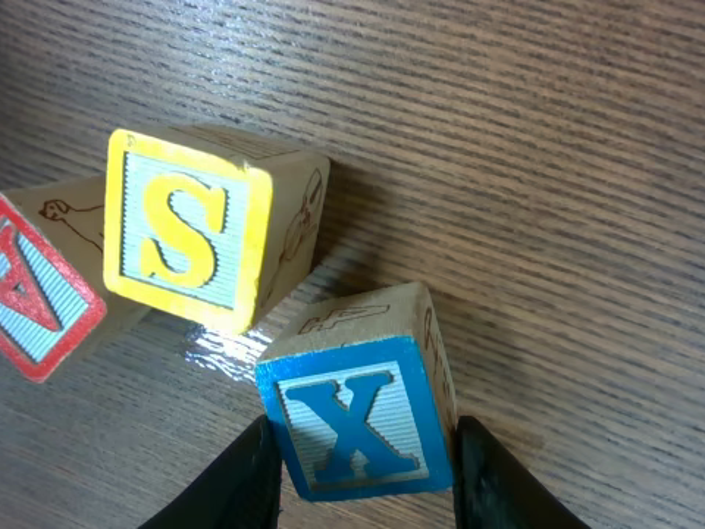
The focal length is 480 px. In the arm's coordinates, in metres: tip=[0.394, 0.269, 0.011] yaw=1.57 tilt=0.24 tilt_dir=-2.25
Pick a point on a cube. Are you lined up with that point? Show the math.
Cube: pixel (351, 369)
Going straight down, the gripper lands at: (367, 438)
Offset right in the image ≈ -0.001 m
Offset up in the image ≈ 0.020 m
Image right, in the arm's axes = (cos(yaw), sin(yaw)) = (cos(1.57), sin(1.57)) = (0.001, 1.000)
Image up, in the arm's axes = (-sin(yaw), cos(yaw)) = (-1.000, 0.001)
Move = offset right × image right + offset up × image up = -0.001 × (0.001, 1.000) + 0.020 × (-1.000, 0.001) = (-0.020, -0.001) m
New position = tip + move = (0.394, 0.269) + (-0.020, -0.001) = (0.374, 0.268) m
Distance to move = √((-0.020)² + (-0.001)²) = 0.02002 m
Lined up (within 0.02 m)? 0.02002 ≥ 0.02, so no
